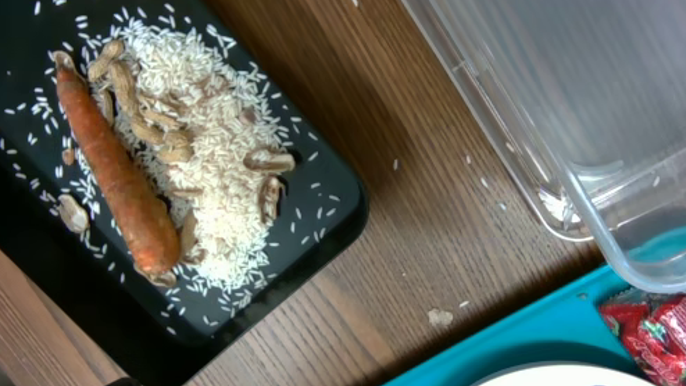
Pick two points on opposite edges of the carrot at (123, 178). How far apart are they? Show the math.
Physical size ≈ 13.7 cm
Edge pixels: (63, 52), (167, 269)
Apparent size = √((167 − 63)² + (269 − 52)²) = 241 px
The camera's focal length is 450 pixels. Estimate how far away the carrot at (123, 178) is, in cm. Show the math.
Depth = focal length × physical size ÷ apparent size = 450 × 13.7 ÷ 241 = 25.6 cm
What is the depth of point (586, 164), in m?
0.241
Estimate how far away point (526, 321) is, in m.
0.269
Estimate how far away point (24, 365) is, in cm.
33.2
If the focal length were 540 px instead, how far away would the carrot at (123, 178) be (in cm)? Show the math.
Depth = focal length × physical size ÷ apparent size = 540 × 13.7 ÷ 241 = 30.7 cm
